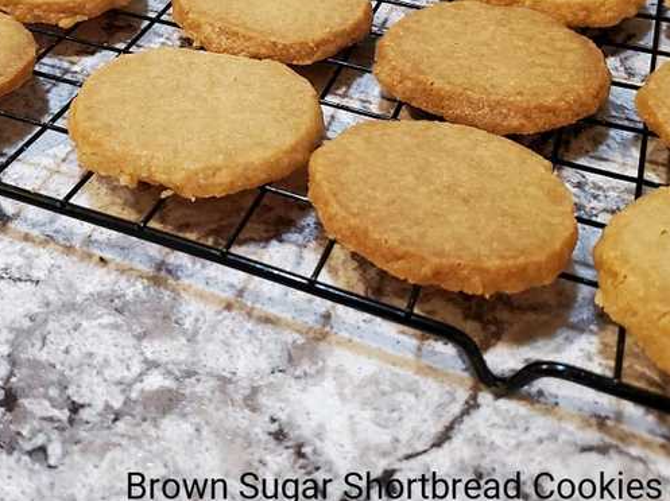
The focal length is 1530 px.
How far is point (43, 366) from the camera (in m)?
0.341
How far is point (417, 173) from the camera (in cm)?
36.7
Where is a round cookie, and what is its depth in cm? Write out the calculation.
Location: (445, 205)
Edge pixels: (310, 167), (574, 240)
Size in pixels = sqrt((574 - 310)^2 + (240 - 167)^2) = 274 px
True size ≈ 6.4 cm
Depth = focal length * true size / size in pixels = 1530 * 6.4 / 274 = 35.7 cm
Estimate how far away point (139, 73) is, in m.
0.404
